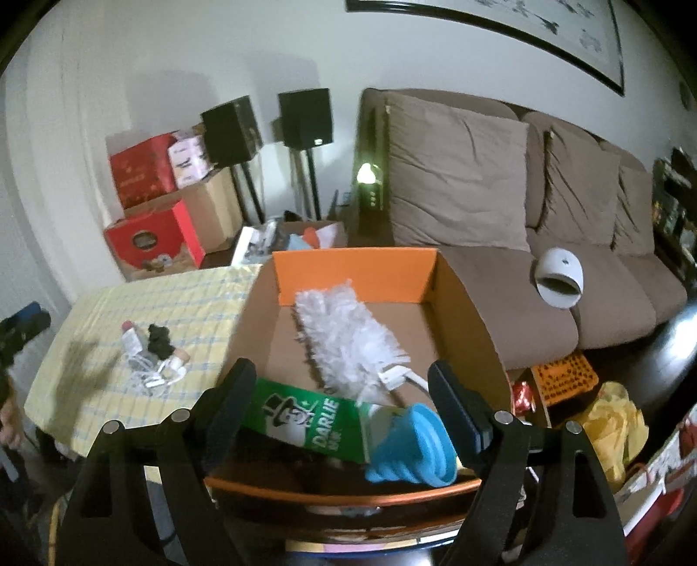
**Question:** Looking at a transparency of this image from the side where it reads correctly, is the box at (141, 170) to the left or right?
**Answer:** left

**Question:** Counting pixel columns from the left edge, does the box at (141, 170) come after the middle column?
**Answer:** no

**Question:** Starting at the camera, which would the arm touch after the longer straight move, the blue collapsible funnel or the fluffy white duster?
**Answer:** the fluffy white duster

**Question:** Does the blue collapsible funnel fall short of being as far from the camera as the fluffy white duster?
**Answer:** yes

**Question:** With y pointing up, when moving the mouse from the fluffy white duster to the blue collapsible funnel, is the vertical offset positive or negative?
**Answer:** negative

